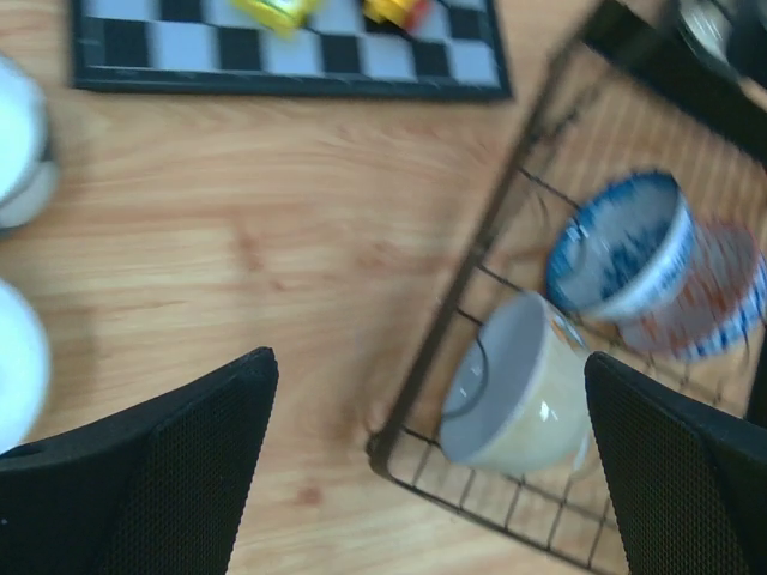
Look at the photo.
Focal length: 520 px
**For reaching the dish rack near <639, 108>, does the patterned bowl near <621, 254> go up or down in the picture?**
up

**Identify the direction, left or right, in which the dish rack near <639, 108> must move to be horizontally centred in the picture.**
left

**Is the gripper opening of 0.2 meters too narrow to fit around the patterned bowl near <621, 254>? Answer yes or no.**
No.

**Would the patterned bowl near <621, 254> have to shift to the right or to the left to be centred horizontally in the shot?**
left

